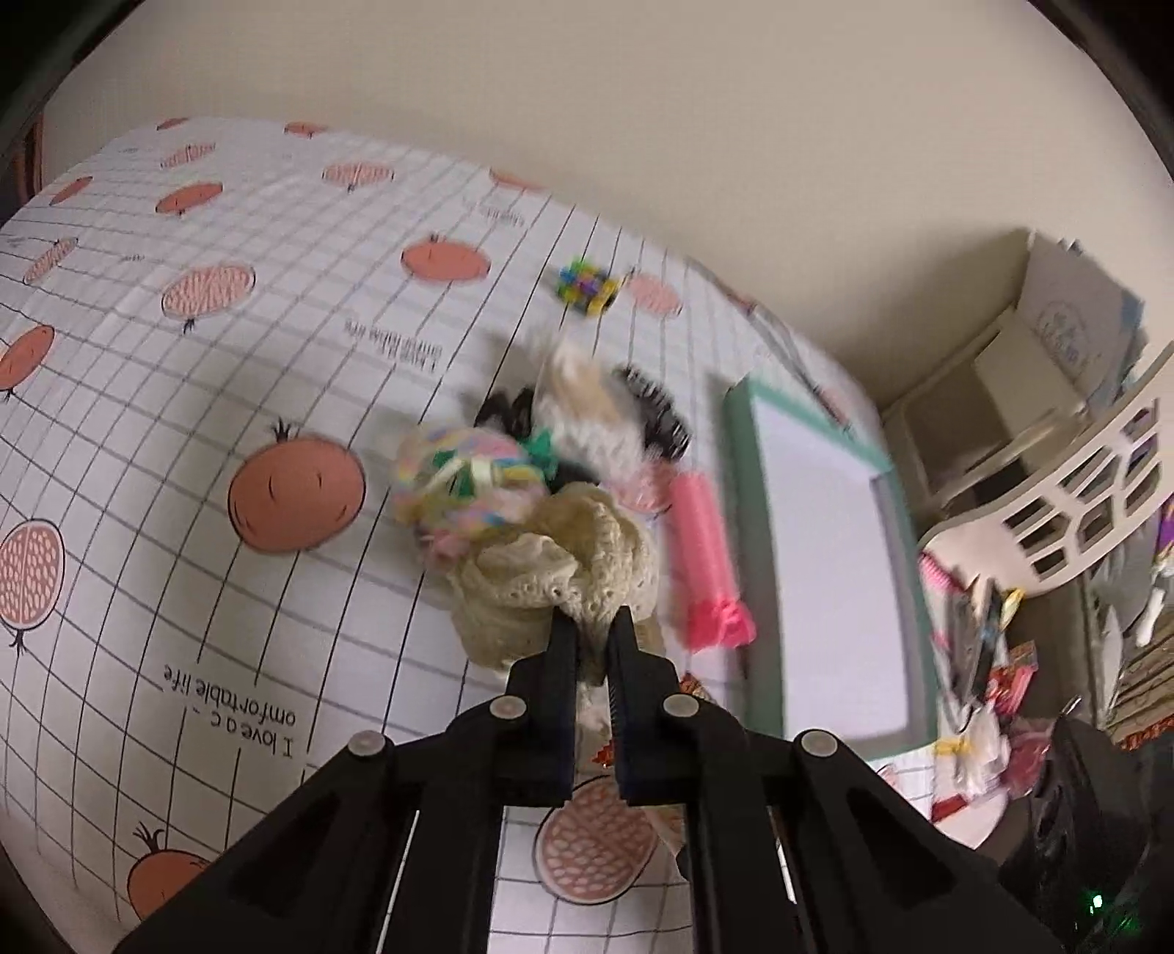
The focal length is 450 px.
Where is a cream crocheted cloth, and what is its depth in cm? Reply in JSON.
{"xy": [577, 555], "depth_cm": 12.8}
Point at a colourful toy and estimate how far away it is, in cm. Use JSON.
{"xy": [588, 289], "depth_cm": 30.7}
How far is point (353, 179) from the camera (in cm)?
30.5
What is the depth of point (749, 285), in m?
0.518
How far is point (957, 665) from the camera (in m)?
0.395
